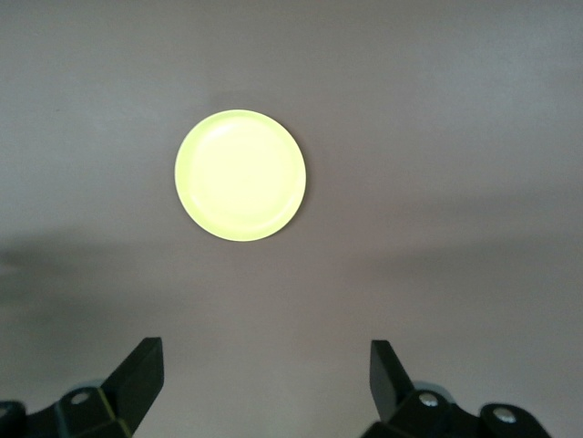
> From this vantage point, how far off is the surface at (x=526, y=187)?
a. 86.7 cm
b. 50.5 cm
b
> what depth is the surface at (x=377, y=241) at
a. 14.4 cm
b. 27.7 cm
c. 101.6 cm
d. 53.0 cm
d
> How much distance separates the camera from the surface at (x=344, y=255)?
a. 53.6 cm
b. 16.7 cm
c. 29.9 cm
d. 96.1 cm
a
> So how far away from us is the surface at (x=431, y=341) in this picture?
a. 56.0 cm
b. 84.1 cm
a
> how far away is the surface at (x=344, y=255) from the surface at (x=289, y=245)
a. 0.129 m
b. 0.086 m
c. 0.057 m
b
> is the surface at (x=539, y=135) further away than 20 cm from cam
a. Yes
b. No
a
